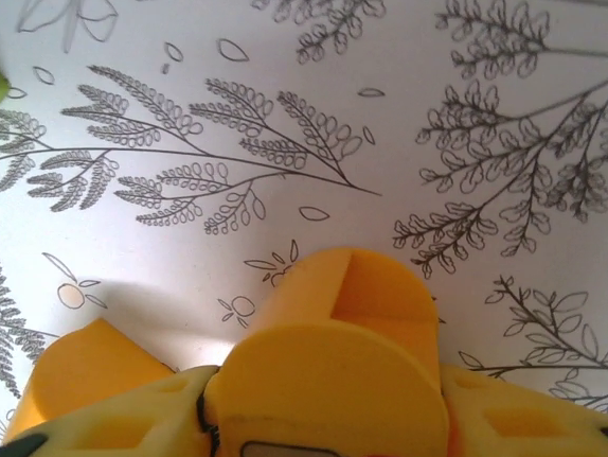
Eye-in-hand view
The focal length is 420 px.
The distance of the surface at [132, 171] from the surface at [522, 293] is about 9 cm.
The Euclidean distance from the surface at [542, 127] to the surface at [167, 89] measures 8 cm.
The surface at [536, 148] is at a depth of 7 cm.
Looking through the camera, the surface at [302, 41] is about 8 cm away.
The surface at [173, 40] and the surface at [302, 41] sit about 3 cm from each other.
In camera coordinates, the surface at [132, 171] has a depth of 10 cm.
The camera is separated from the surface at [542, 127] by 7 cm.
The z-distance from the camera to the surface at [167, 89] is 9 cm.
